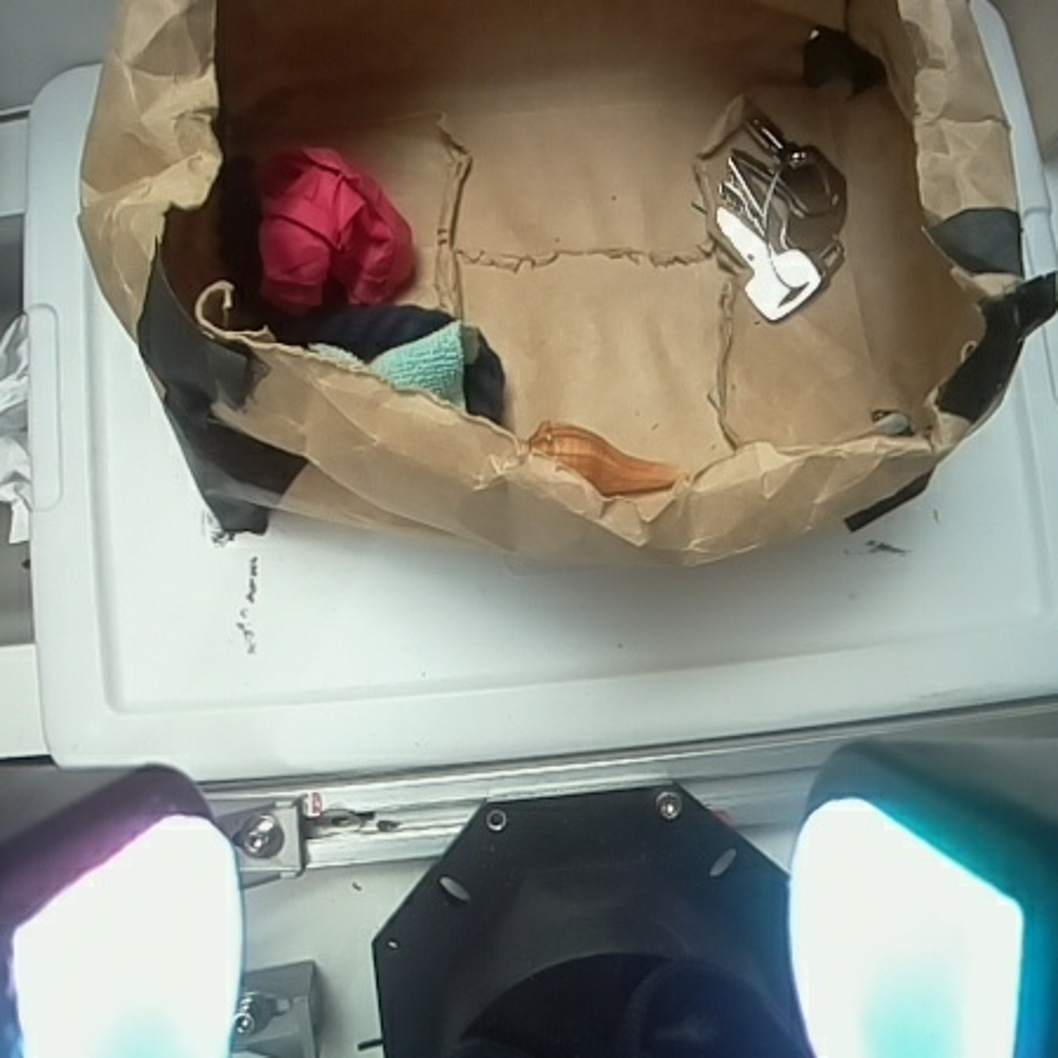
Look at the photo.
**How far does the silver keys lie from the point of view of this shot?**
It's about 11.6 inches away.

**How much jaw opening does the silver keys require?**
Probably around 2.2 inches.

**Range to the white lid?**
Somewhere near 11.2 inches.

